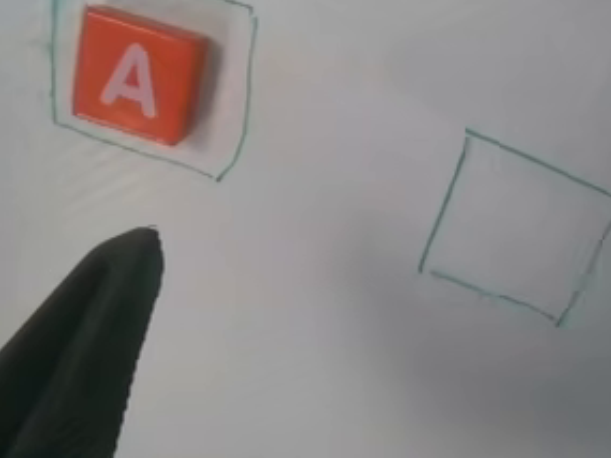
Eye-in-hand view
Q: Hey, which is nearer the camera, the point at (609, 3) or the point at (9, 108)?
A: The point at (609, 3).
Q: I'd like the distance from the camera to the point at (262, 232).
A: 21.7 cm.
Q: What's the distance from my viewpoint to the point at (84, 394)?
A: 9.4 cm.
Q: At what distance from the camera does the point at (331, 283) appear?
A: 22.0 cm.
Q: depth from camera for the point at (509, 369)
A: 22.0 cm.
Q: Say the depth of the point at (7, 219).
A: 22.9 cm.
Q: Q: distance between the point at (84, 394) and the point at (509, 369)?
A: 16.1 cm.
